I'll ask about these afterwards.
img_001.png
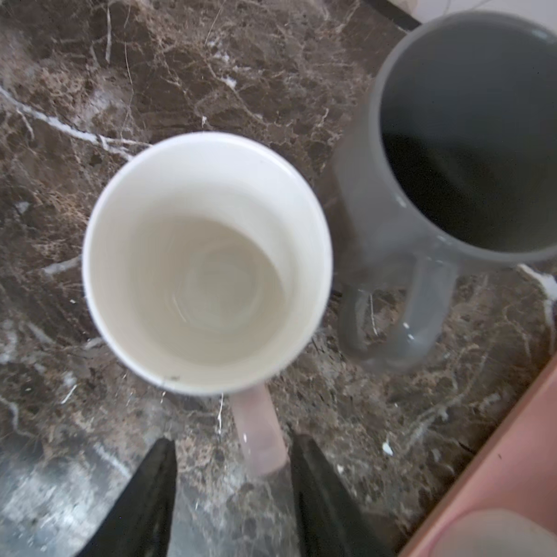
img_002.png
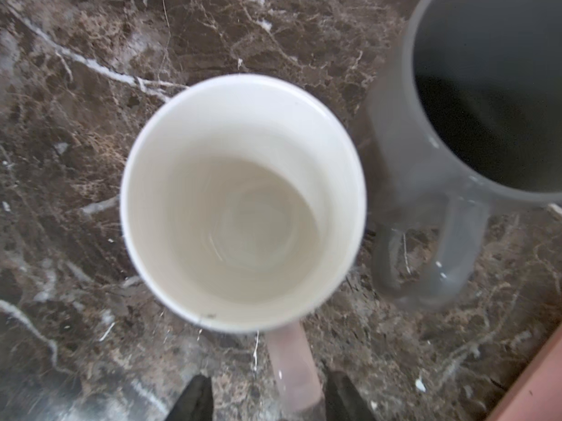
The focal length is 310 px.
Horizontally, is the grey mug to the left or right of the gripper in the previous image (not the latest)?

Right

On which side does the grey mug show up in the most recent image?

Right

